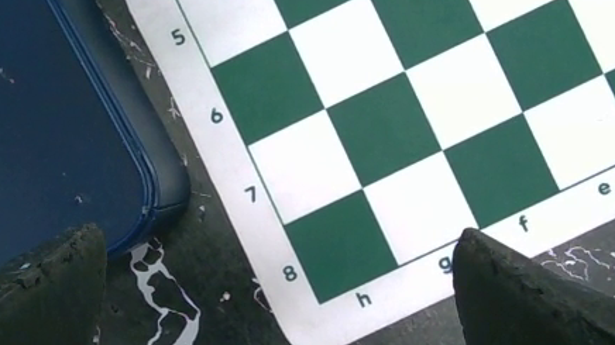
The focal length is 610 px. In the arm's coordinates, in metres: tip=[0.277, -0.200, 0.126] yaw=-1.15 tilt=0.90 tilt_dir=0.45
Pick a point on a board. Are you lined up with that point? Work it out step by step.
Board: pixel (490, 24)
Spot straight below the gripper: (291, 214)
Offset right in the picture ≈ 0.083 m
Offset up in the picture ≈ 0.079 m
Picture right, in the arm's axes = (cos(yaw), sin(yaw)) = (cos(-1.15), sin(-1.15)) = (0.408, -0.913)
Picture up, in the arm's axes = (-sin(yaw), cos(yaw)) = (0.913, 0.408)
Move = offset right × picture right + offset up × picture up = 0.083 × (0.408, -0.913) + 0.079 × (0.913, 0.408) = (0.106, -0.044) m
Target = tip + move = (0.277, -0.200) + (0.106, -0.044) = (0.383, -0.244) m
Distance to move = √(0.106² + (-0.044)²) = 0.115 m
Lined up (within 0.02 m)? 0.115 ≥ 0.02, so no
